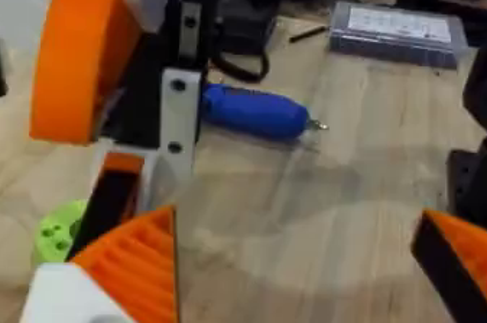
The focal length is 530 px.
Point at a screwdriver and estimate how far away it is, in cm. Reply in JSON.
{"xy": [255, 113], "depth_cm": 55.5}
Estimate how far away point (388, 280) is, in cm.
40.6
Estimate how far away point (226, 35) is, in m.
0.764
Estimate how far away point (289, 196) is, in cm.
49.0
